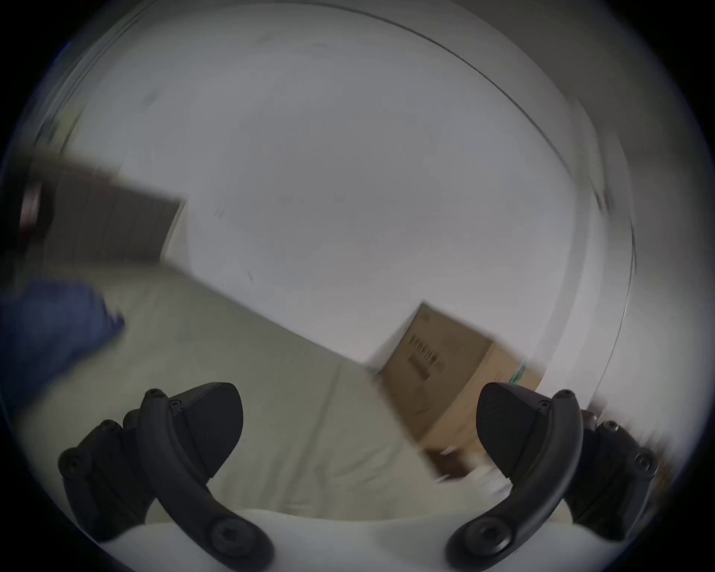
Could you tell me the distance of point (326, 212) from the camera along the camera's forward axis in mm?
1042

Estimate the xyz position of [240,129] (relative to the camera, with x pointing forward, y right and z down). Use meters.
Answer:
(0.875, -0.675, -0.909)

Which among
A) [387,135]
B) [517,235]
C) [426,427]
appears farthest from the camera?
[517,235]

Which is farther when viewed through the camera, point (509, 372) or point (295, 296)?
point (295, 296)

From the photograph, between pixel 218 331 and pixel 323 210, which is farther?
pixel 323 210

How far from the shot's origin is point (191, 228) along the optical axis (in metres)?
0.92

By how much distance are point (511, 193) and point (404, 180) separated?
2.949 feet

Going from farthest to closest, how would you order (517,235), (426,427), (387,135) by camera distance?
(517,235) → (387,135) → (426,427)

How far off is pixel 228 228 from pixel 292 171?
17.79 inches

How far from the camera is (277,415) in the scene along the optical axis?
475 millimetres

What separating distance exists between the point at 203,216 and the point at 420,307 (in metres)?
1.35

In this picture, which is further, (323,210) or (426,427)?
(323,210)

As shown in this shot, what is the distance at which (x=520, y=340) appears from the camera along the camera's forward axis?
139.6cm

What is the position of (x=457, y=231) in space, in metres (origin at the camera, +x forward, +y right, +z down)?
(1.173, 0.611, -0.336)

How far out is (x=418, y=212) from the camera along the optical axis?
3.670 feet

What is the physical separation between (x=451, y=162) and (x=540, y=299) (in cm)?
137.0

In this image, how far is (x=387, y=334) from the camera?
119.7 centimetres

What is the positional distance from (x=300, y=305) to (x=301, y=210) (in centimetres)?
49.3

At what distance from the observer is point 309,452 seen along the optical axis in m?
0.41

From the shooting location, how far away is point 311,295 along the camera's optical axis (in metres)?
1.09

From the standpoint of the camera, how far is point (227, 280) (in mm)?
998

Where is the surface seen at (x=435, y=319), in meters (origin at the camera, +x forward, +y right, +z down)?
(1.017, 0.393, 0.166)

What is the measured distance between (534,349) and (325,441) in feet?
6.69
